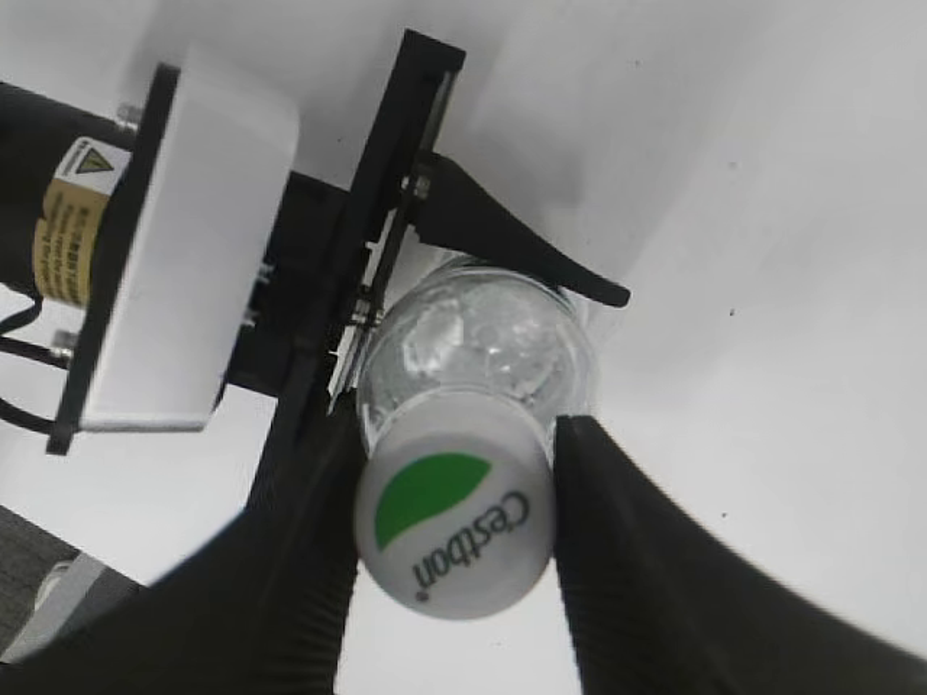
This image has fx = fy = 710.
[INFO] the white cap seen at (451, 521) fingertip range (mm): 18
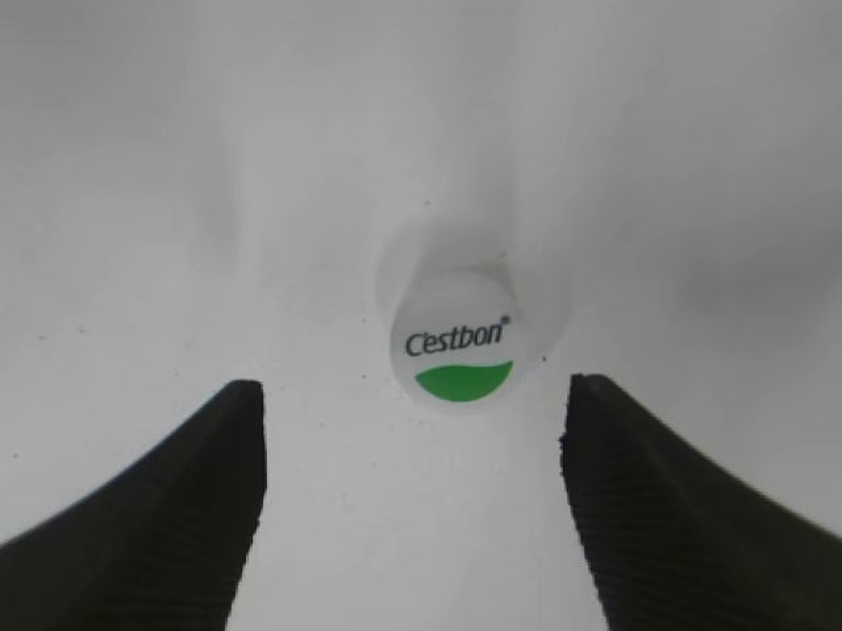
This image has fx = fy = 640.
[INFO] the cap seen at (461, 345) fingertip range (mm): 18
